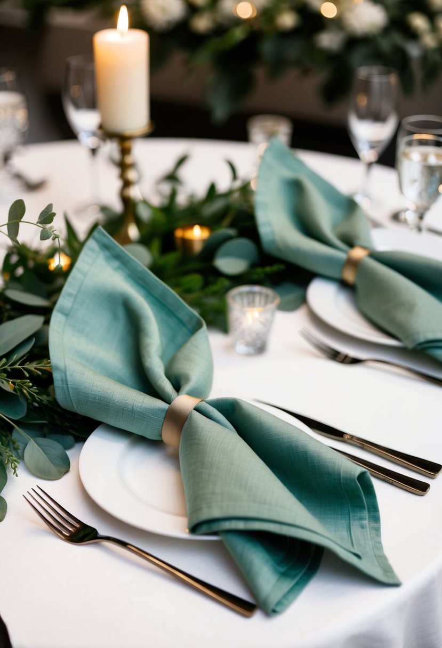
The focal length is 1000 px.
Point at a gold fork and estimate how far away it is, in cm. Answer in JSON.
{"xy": [91, 534], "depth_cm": 79.6}
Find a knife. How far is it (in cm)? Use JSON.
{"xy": [367, 445], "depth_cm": 89.0}
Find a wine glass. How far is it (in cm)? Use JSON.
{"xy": [83, 117], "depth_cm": 146.6}
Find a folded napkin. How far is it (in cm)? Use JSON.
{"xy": [218, 437], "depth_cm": 82.7}
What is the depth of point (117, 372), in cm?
94.5
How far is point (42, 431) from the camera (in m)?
0.914
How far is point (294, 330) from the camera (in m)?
1.110
